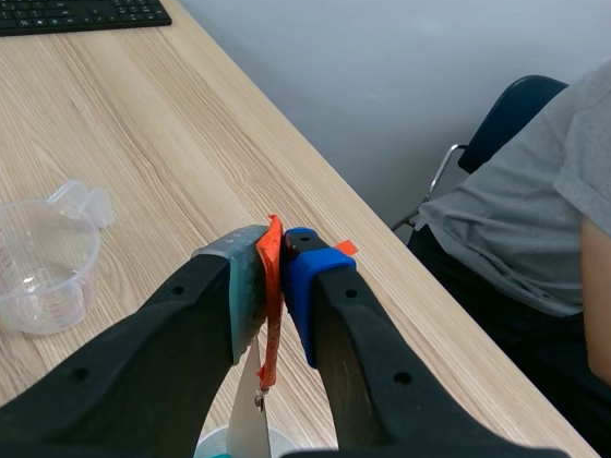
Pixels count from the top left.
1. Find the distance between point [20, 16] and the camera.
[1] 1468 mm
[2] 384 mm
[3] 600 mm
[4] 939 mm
[3]
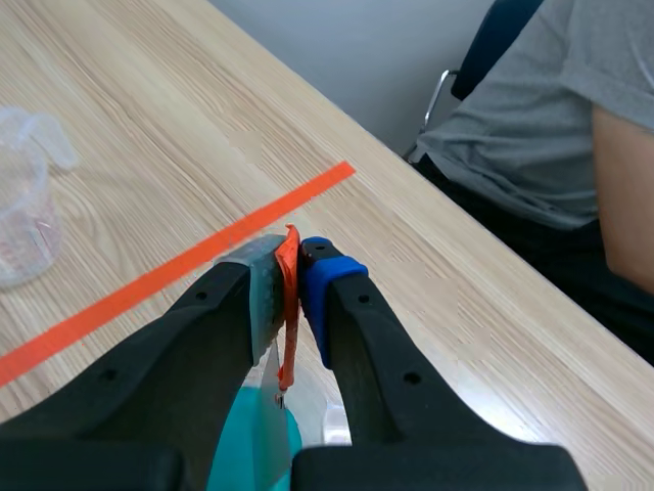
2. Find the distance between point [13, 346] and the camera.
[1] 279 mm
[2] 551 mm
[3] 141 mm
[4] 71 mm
[1]
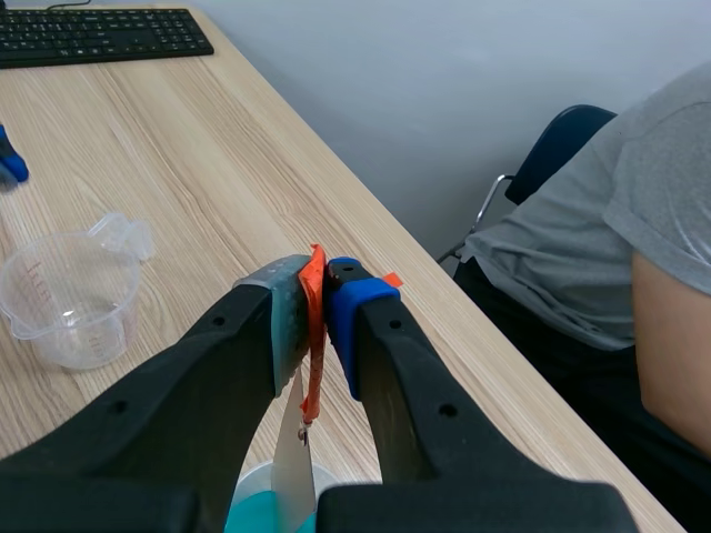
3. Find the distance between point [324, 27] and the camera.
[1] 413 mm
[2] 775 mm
[2]
